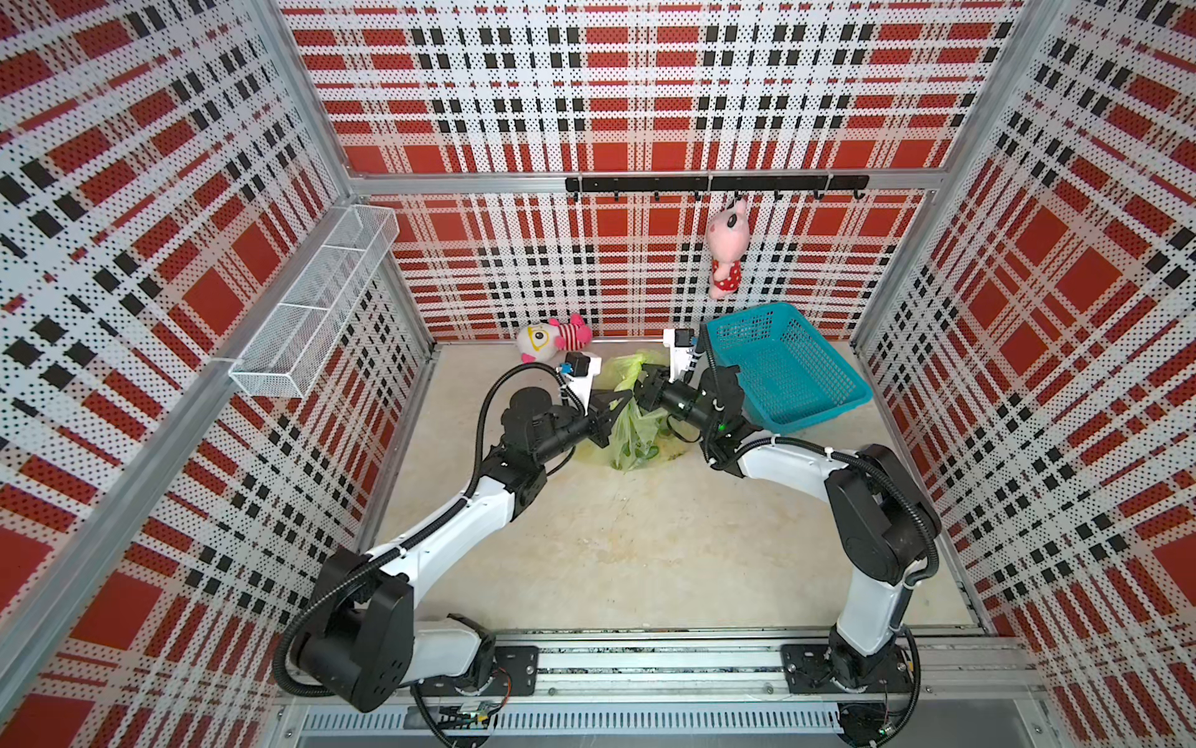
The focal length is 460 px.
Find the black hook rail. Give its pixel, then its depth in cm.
(816, 184), 89.4 cm
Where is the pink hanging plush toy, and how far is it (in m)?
(726, 232), 0.921 m
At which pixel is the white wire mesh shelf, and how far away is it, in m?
(283, 359), 0.695 m
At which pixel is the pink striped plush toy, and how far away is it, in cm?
(572, 337), 116.6 cm
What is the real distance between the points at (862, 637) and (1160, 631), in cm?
35.3
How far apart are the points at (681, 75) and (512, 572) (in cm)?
94.2
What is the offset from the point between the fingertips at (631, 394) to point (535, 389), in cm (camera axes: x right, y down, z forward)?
-13.5, -0.9, -13.3
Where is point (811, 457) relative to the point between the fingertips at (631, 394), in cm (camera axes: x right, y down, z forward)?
22.5, 7.7, -19.0
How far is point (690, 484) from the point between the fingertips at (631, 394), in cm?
30.8
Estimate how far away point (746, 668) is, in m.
0.760
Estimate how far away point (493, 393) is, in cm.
69.6
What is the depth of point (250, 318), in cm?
68.0
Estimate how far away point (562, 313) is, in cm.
123.2
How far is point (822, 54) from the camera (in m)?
0.764
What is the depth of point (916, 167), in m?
0.883
